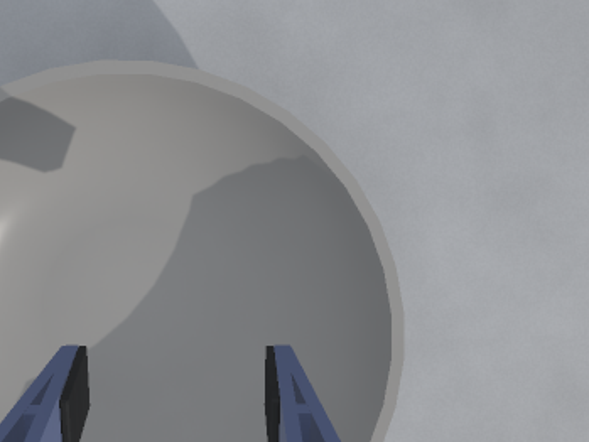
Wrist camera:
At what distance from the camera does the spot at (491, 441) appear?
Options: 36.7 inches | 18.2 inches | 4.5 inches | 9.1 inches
9.1 inches
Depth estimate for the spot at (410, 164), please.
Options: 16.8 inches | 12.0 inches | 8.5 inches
8.5 inches
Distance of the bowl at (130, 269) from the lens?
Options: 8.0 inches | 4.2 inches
8.0 inches
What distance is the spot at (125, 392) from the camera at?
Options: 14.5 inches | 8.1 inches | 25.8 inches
8.1 inches
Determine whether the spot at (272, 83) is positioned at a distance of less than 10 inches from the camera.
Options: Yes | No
Yes
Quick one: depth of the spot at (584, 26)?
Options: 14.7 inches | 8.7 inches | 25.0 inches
8.7 inches
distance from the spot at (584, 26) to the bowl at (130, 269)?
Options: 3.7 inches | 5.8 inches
5.8 inches
